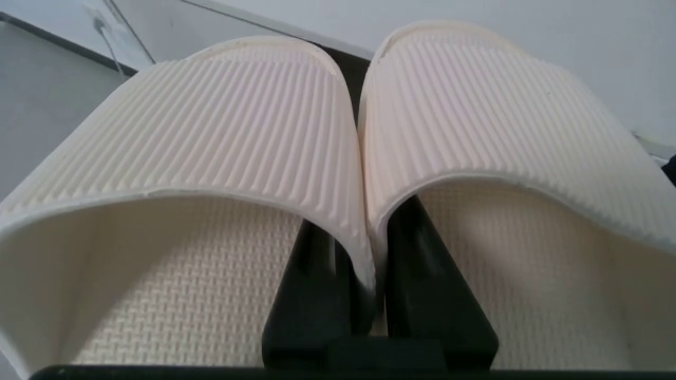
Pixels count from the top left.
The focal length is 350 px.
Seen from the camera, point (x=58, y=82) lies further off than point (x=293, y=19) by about 1.15m.
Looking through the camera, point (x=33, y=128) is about 1.38m away.
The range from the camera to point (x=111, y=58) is 1.40m.
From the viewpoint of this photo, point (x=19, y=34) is 1.60m away.
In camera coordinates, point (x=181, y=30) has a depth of 0.41m.
